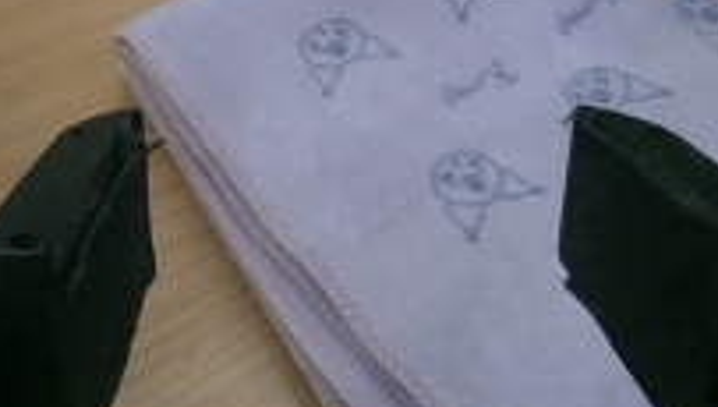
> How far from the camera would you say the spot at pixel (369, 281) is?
7.4 inches.
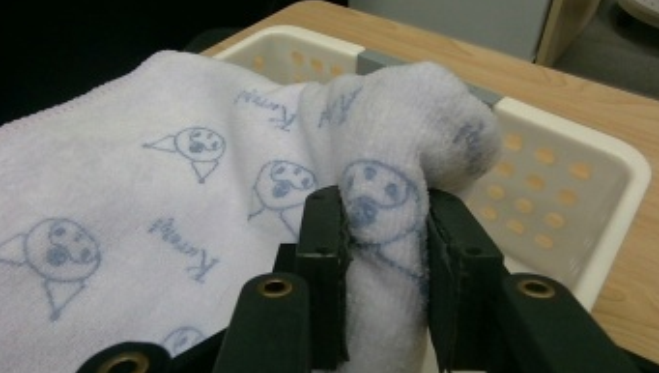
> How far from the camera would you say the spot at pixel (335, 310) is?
3.0 inches.
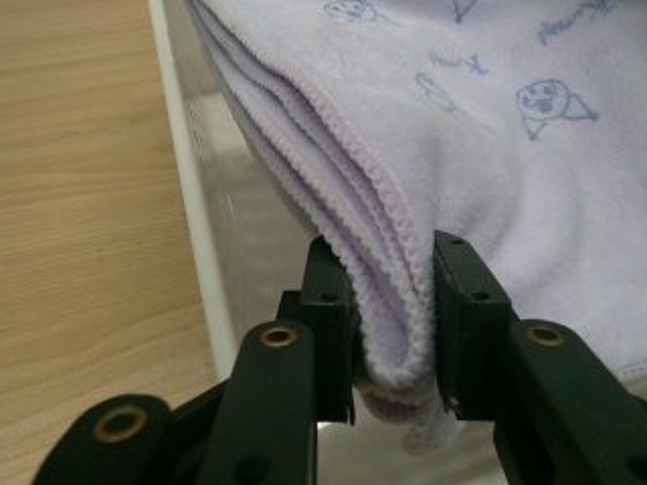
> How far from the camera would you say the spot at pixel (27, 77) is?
11.6 inches.
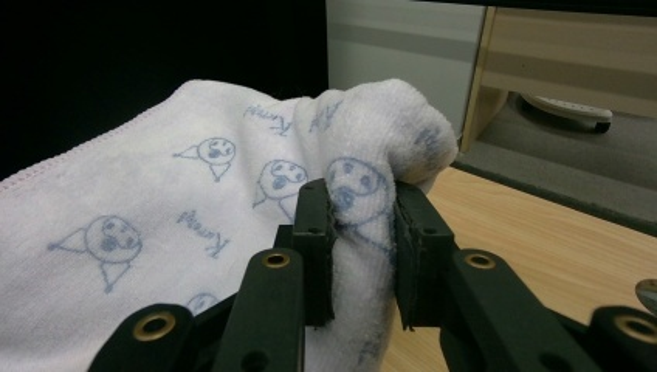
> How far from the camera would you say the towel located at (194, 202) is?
5.0 inches.
